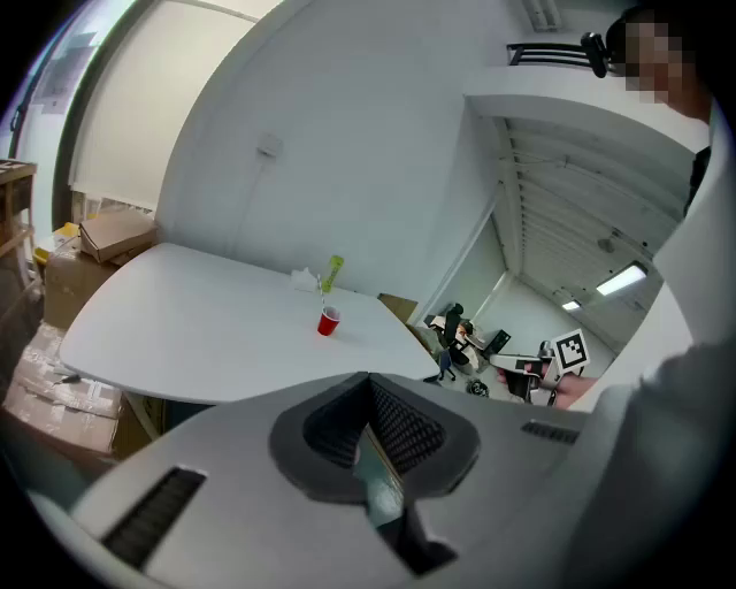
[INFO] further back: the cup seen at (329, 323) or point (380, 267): point (380, 267)
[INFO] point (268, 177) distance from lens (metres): 0.584
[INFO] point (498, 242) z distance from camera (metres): 2.801
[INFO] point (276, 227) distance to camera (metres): 0.720
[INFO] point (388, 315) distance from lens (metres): 0.957
